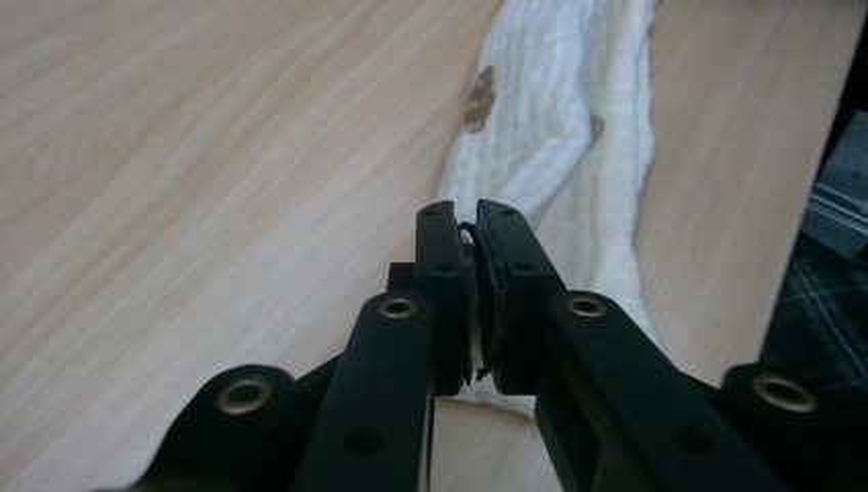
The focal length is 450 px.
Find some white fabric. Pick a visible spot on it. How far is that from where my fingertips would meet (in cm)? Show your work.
Where the fingertips would meet: pixel (473, 253), depth ≈ 11.2 cm
White fabric: pixel (531, 160), depth ≈ 17.7 cm
Ahead = object depth − fingertip depth = 17.7 − 11.2 = 6.5 cm
Right of the fingertips ≈ 2.9 cm
Down from the fingertips ≈ -3.6 cm
Straight-line distance = √(ahead² + right² + down²) = √(6.5² + 2.9² + (-3.6)²) = 8.0 cm
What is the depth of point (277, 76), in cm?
22.3
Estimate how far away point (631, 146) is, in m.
0.203
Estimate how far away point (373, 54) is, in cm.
23.3
